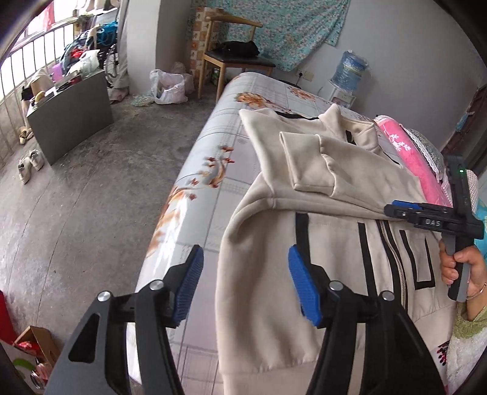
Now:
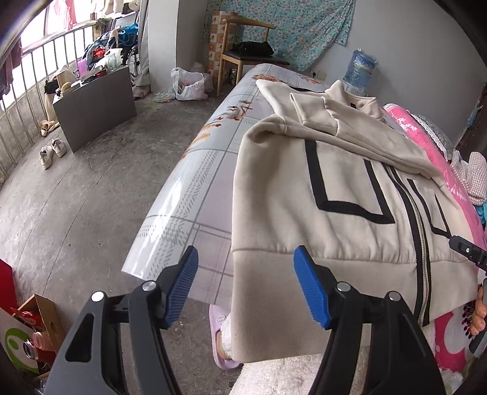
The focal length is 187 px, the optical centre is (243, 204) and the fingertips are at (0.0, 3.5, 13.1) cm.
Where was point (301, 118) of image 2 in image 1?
[292, 178]
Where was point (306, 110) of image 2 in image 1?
[299, 162]
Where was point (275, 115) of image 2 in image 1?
[262, 183]
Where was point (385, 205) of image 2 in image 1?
[372, 282]
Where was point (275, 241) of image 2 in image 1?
[258, 364]
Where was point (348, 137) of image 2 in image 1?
[345, 197]
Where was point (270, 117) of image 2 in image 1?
[256, 187]
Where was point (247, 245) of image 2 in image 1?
[234, 371]
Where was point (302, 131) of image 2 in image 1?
[294, 203]
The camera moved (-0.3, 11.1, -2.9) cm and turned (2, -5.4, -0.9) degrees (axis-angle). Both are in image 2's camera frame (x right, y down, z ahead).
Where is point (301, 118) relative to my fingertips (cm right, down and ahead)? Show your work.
Match in image 1: (292, 178)
Lens distortion: too large to triangulate
Estimated depth ≈ 26.3 cm
Right of the camera ≈ 9.0 cm
Down from the camera ≈ -13.7 cm
Offset = (right, down, depth) - fingertips = (9.0, -13.7, 26.3) - (0.0, 3.5, 13.1) = (9.0, -17.2, 13.2) cm
Between the fingers? no
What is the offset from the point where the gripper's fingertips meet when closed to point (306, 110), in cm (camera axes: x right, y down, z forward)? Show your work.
Match in image 1: (299, 162)
Lens distortion: too large to triangulate
Estimated depth ≈ 27.7 cm
Right of the camera ≈ 10.7 cm
Down from the camera ≈ -16.2 cm
Offset = (right, down, depth) - fingertips = (10.7, -16.2, 27.7) - (0.0, 3.5, 13.1) = (10.7, -19.7, 14.6) cm
Between the fingers? no
